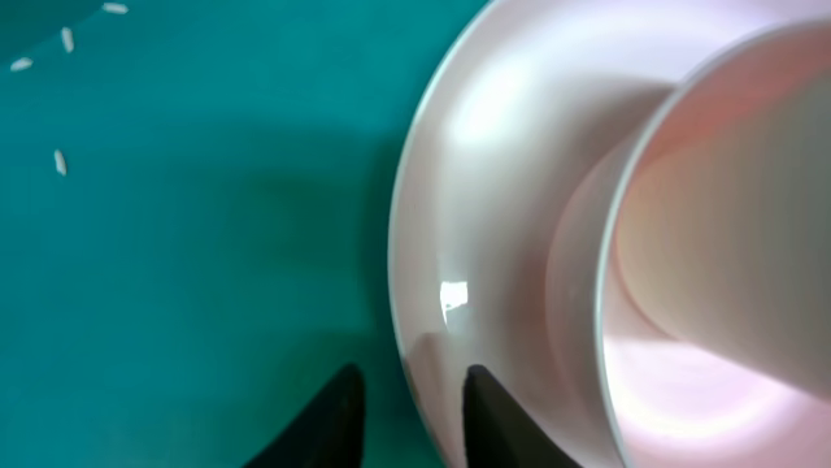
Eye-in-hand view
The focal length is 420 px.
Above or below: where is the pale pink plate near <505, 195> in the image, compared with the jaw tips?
above
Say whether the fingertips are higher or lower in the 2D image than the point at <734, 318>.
lower
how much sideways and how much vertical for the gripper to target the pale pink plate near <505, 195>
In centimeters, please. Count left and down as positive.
(-2.7, -3.0)
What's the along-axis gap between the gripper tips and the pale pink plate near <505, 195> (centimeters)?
4.4
